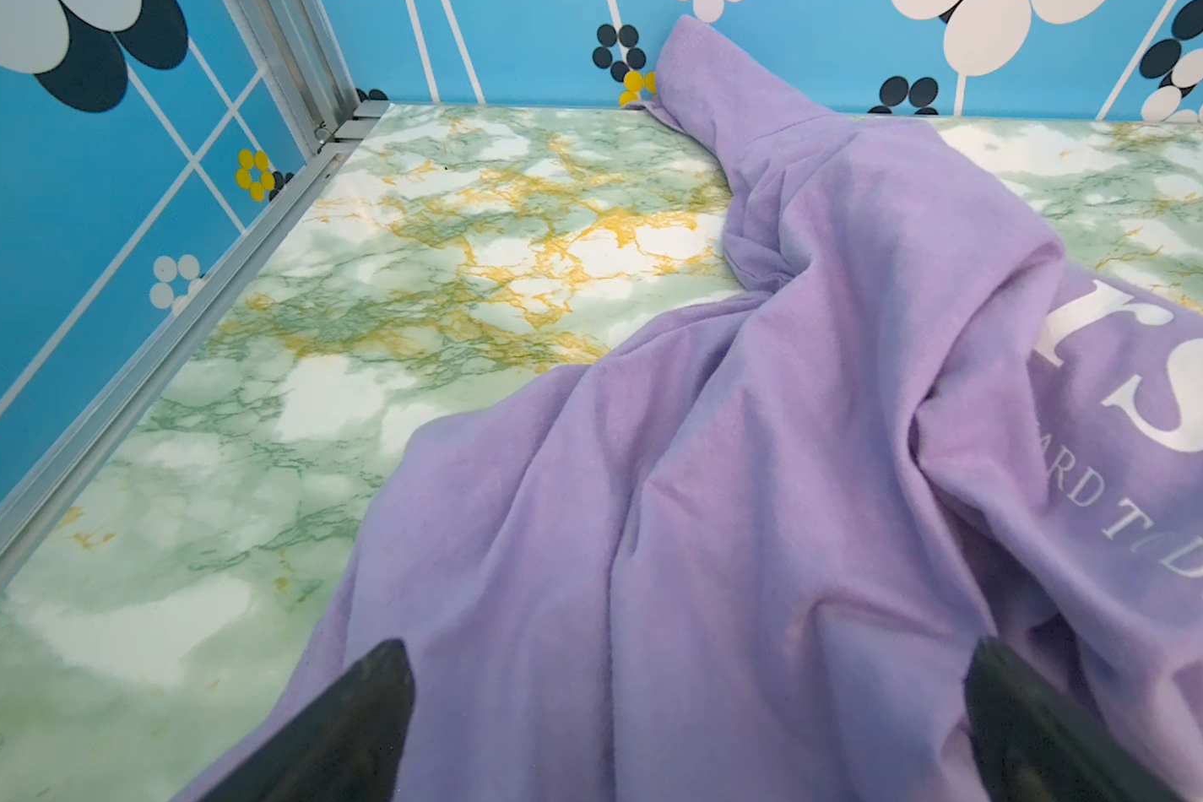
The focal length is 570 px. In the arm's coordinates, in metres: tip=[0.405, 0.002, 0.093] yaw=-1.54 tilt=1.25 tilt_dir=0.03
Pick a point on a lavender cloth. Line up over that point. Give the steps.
Lavender cloth: at (691, 566)
Spot straight below the gripper: (678, 753)
Error right in the image ≈ 0.004 m
Error up in the image ≈ 0.043 m
Image right, in the arm's axes = (cos(yaw), sin(yaw)) = (cos(-1.54), sin(-1.54)) = (0.031, -1.000)
Image up, in the arm's axes = (-sin(yaw), cos(yaw)) = (1.000, 0.031)
Move = error right · image right + error up · image up = 0.004 · (0.031, -1.000) + 0.043 · (1.000, 0.031) = (0.043, -0.003) m
Goal = tip + move = (0.405, 0.002) + (0.043, -0.003) = (0.448, -0.001) m
Distance to move = √(0.043² + (-0.003)²) = 0.043 m
Lined up to begin with (within 0.02 m)? 0.043 ≥ 0.02, so no
